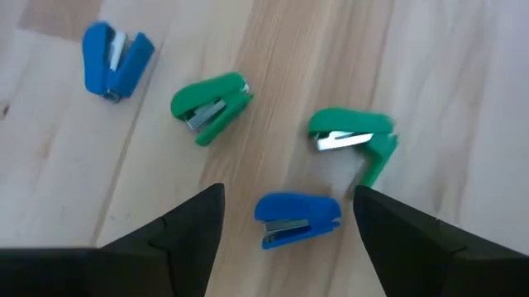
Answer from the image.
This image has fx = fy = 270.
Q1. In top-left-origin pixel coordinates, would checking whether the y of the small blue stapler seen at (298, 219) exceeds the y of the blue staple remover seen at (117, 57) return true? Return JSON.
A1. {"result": "yes"}

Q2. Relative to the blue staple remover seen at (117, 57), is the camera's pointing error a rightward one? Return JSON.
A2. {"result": "yes"}

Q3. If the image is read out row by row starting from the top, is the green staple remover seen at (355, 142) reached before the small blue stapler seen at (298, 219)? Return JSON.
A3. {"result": "yes"}

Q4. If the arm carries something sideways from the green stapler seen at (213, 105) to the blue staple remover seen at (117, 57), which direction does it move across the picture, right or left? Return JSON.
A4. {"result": "left"}

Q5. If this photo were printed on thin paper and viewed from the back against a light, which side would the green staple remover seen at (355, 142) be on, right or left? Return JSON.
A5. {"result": "left"}

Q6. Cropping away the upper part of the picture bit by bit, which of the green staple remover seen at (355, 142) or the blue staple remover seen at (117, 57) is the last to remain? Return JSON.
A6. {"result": "the green staple remover"}

